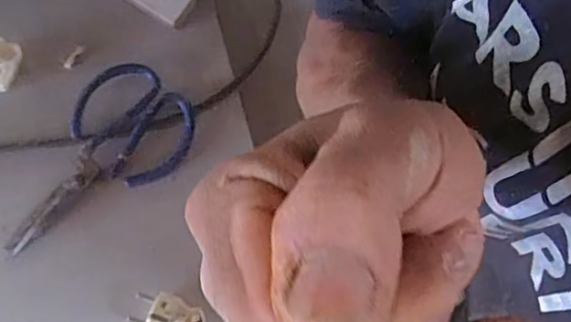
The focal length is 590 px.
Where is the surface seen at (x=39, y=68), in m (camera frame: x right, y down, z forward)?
(-0.226, -0.086, 0.545)

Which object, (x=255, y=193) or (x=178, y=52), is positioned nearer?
(x=255, y=193)

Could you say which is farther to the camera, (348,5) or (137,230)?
(137,230)

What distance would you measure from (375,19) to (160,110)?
0.261 metres

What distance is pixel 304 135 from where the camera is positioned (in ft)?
0.544

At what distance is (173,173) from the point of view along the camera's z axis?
1.738 ft

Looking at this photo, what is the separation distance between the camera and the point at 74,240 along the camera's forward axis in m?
0.517

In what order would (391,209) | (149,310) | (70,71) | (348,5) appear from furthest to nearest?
(70,71) > (149,310) > (348,5) > (391,209)

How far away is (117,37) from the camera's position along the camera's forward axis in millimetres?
548

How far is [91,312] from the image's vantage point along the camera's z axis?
0.511 meters

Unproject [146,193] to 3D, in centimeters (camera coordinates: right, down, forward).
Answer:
(-12.2, 2.8, 52.3)

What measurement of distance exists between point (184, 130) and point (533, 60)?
342 millimetres

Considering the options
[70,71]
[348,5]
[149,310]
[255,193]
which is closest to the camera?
[255,193]

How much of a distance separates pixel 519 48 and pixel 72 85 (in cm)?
41.7

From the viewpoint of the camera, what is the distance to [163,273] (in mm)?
515

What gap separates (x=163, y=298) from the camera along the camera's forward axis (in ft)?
1.609

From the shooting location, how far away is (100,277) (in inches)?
20.29

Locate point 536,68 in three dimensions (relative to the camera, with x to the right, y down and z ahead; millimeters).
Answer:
(103, -38, 238)

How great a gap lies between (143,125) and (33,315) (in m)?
0.182

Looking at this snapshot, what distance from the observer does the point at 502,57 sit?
0.250 meters

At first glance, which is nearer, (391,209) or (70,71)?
(391,209)

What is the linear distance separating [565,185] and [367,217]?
150 millimetres

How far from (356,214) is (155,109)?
0.431 m
